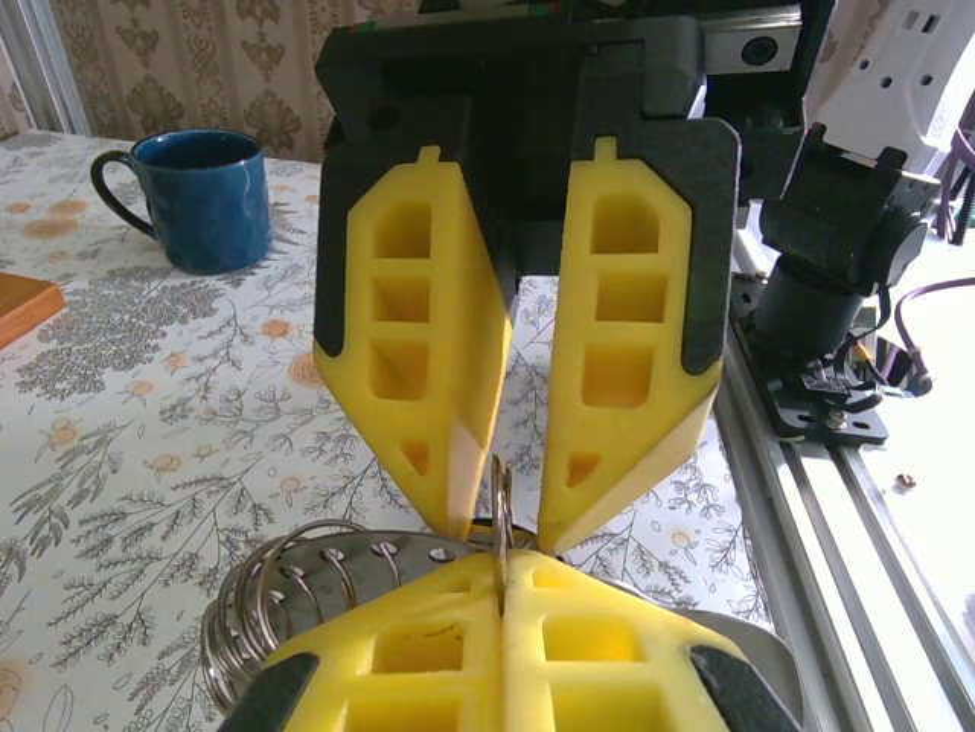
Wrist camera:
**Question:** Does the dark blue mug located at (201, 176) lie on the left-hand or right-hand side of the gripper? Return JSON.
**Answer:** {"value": "left"}

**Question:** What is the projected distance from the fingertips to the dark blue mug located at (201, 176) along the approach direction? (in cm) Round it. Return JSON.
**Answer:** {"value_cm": 35}

